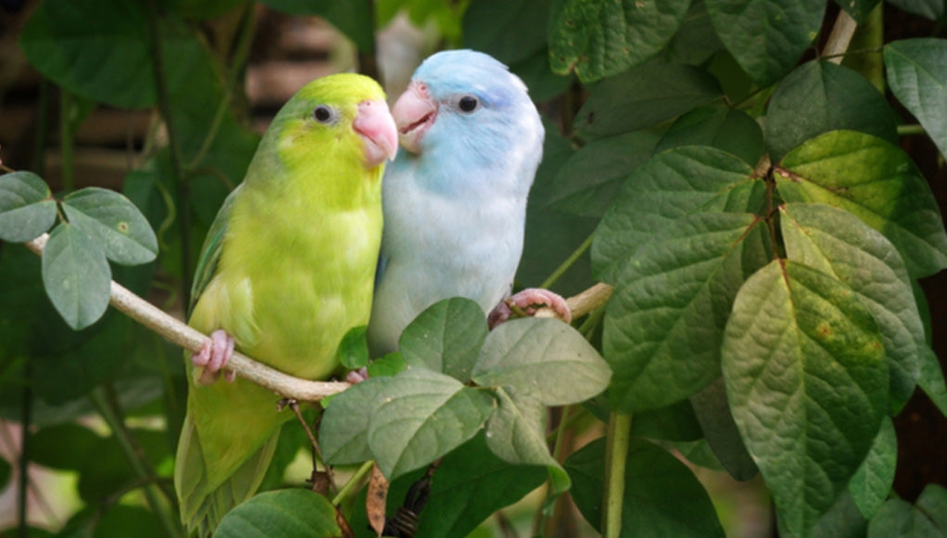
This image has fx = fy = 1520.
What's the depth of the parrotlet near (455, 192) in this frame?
about 0.427 m
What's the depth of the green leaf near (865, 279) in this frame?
about 0.369 m
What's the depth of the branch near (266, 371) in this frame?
about 0.404 m
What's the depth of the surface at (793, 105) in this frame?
about 0.398 m
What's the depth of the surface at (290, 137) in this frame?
about 0.423 m
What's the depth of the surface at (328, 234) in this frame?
about 0.418 m
